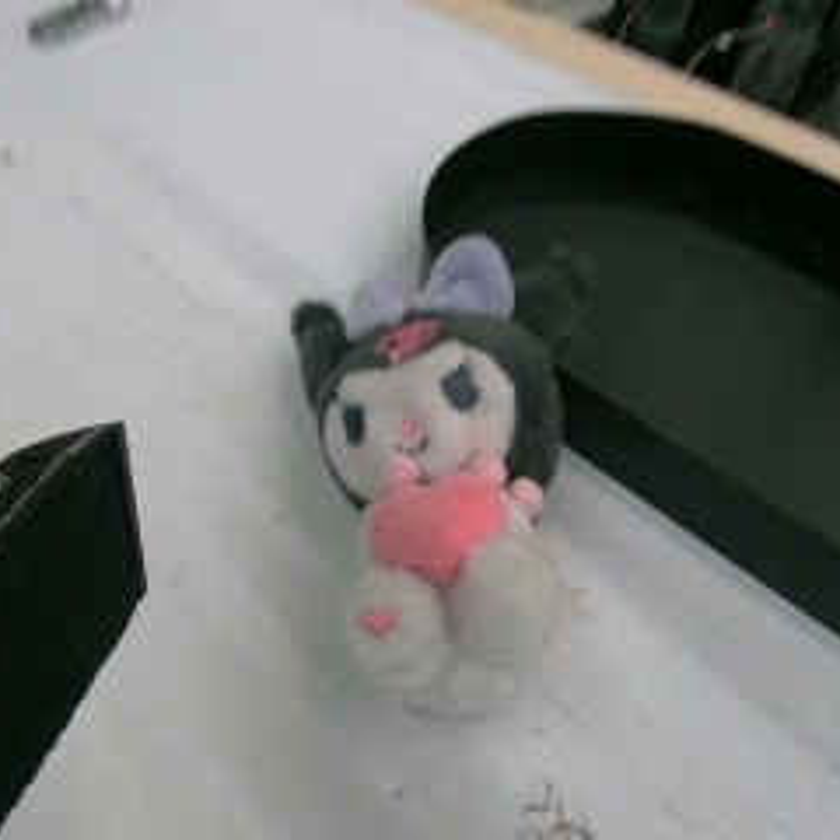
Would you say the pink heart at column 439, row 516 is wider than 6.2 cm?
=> no
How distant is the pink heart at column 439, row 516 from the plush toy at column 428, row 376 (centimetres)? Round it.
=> roughly 4 cm
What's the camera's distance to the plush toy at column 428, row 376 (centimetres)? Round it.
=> Roughly 18 cm.
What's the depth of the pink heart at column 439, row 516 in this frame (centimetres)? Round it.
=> About 16 cm.
